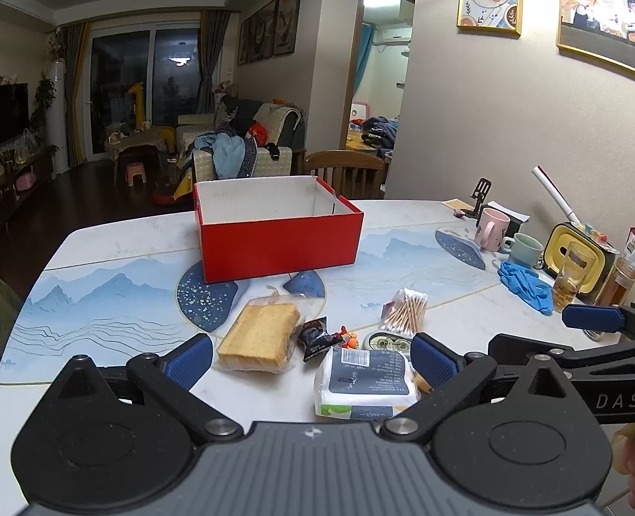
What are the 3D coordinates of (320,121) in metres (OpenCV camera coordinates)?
(0.025, -1.032, 2.173)

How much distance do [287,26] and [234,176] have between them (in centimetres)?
156.5

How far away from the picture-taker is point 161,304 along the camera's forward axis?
42.0 centimetres

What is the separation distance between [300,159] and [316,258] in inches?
72.27

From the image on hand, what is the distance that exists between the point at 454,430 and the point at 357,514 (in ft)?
0.10

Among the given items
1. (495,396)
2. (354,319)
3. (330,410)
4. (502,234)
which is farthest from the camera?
(502,234)

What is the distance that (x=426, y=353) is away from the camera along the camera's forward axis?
0.389 ft

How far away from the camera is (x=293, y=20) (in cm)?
202.4

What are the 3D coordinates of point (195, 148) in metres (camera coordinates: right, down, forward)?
(-0.976, -0.881, 2.211)

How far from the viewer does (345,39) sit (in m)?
1.87

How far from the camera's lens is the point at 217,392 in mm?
312

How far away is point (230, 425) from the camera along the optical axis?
0.06 meters

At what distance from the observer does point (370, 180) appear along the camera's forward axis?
4.928 ft

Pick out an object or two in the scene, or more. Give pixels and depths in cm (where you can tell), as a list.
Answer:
- pink mug (492,229): 68.5 cm
- small orange toy (348,339)
- dark snack packet (317,338): 36.6 cm
- green mug (525,250): 61.3 cm
- open red box (280,239): 48.9 cm
- yellow holder (553,251): 62.9 cm

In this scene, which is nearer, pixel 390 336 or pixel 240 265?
pixel 390 336

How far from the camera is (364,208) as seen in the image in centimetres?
84.7

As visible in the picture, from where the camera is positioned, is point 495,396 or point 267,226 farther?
point 267,226

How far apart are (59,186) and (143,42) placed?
7.902ft
